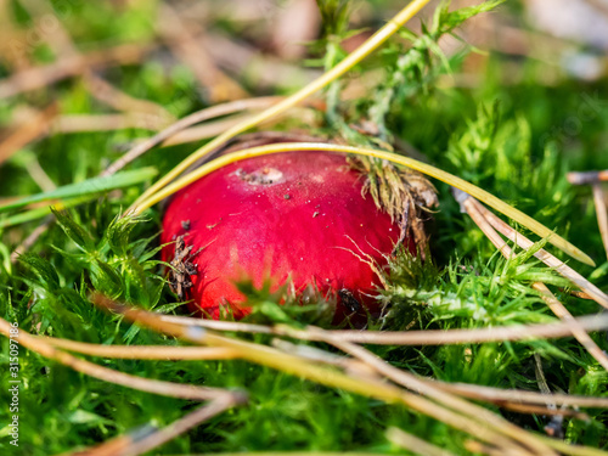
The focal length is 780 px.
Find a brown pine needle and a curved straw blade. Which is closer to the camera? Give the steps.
Brown pine needle: at (189, 123), depth ≈ 11.1 cm
Curved straw blade: at (371, 153), depth ≈ 9.0 cm
Comparison: 9.0 < 11.1
Closer to the camera: curved straw blade
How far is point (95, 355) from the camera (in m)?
0.082
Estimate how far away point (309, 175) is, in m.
0.093
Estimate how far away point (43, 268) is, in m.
0.091
